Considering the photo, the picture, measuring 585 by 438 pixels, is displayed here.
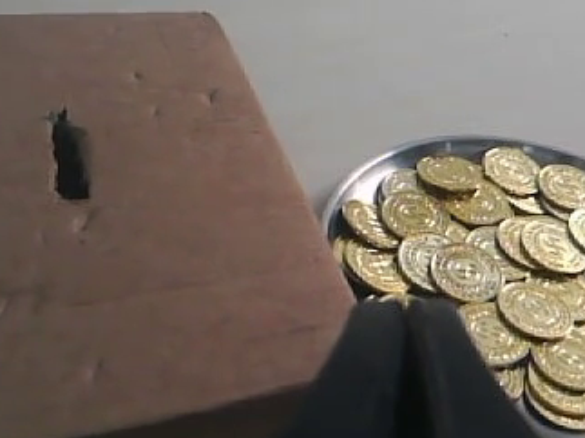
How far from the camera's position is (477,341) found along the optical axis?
0.376 meters

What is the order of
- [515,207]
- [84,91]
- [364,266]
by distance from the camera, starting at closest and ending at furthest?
[84,91]
[364,266]
[515,207]

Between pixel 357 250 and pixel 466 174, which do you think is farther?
pixel 466 174

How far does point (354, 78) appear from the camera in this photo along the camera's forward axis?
1.784 ft

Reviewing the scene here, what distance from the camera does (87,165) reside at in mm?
274

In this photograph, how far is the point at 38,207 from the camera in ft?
0.848

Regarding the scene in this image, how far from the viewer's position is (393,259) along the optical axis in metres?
0.409

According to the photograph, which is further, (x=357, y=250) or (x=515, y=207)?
(x=515, y=207)

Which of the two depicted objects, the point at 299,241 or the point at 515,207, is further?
the point at 515,207

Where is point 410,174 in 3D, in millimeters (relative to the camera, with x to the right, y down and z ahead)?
(60, -22, 456)

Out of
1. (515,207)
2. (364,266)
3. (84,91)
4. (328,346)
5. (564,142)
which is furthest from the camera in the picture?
(564,142)

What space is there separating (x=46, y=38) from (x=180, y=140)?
0.076 meters

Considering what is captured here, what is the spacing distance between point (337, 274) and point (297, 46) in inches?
13.50

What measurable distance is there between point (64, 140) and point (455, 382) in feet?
0.698

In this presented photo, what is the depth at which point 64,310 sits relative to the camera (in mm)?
230

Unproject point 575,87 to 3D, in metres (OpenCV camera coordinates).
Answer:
(0.186, -0.086, 0.567)

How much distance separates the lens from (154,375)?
216mm

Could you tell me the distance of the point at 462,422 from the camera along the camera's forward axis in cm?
8.6

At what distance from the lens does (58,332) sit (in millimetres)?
224

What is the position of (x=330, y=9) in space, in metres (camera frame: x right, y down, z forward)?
(0.026, -0.145, 0.611)

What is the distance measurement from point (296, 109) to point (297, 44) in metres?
0.078

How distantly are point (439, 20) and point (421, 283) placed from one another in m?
0.283
